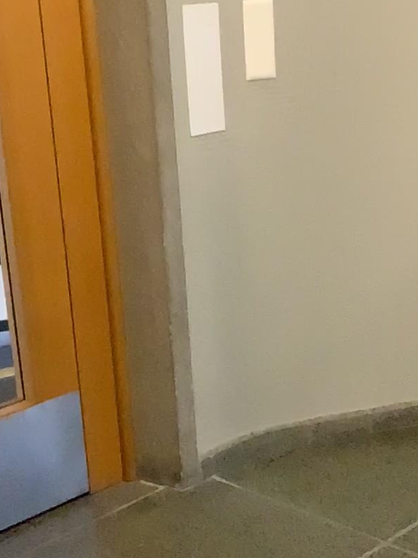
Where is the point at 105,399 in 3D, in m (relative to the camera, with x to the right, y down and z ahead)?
(-0.29, 0.33, 3.06)

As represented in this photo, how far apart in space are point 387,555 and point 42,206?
4.08ft

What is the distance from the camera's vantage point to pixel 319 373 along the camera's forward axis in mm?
3358

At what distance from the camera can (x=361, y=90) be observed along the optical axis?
3188 millimetres

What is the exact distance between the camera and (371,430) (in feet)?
11.1

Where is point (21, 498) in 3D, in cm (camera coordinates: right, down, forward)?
(-50, 59, 294)

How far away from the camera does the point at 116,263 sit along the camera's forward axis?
2965 millimetres

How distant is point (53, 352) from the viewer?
9.85 feet

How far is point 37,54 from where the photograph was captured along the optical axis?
2819mm

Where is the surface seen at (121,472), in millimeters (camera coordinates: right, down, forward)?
(-247, 543, 3097)

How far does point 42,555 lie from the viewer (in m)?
2.79

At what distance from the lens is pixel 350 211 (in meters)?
3.26

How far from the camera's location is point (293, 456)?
3.25 meters
